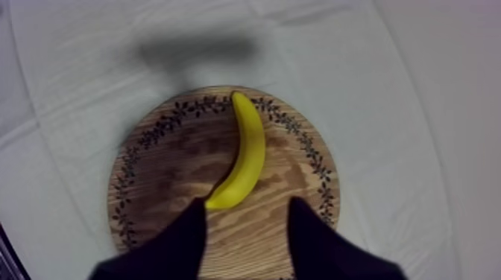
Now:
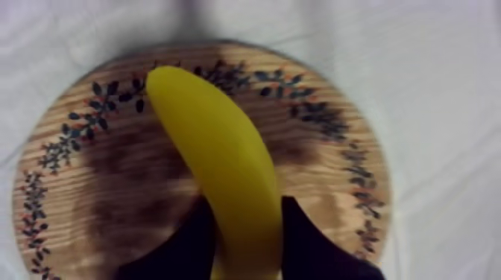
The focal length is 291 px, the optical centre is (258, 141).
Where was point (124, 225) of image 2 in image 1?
[181, 182]
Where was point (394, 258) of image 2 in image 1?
[353, 220]
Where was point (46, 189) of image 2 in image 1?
[139, 158]
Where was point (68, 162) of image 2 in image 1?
[156, 142]
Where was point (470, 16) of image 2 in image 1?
[374, 60]
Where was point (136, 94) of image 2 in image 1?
[196, 108]
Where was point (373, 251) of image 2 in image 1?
[332, 205]
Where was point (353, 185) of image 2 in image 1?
[309, 159]
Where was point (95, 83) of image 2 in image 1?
[176, 102]
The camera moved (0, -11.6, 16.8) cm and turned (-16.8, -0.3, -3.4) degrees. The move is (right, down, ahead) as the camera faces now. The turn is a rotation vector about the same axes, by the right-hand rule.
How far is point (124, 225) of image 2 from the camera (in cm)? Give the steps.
Same point in image 1: (181, 182)
Lens distortion: too large to triangulate
Estimated depth ~ 18.0 cm
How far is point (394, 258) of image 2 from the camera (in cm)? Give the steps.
Same point in image 1: (353, 220)
Lens distortion: too large to triangulate
Estimated depth ~ 25.8 cm
